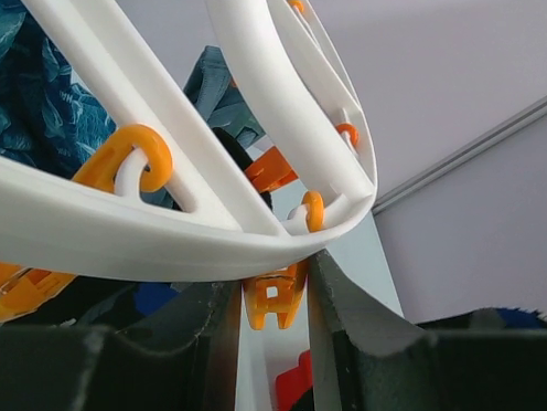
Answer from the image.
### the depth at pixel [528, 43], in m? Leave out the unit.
0.772

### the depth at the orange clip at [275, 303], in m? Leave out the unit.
0.135

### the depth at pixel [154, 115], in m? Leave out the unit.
0.105

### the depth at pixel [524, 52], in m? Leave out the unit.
0.789

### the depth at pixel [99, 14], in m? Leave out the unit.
0.100

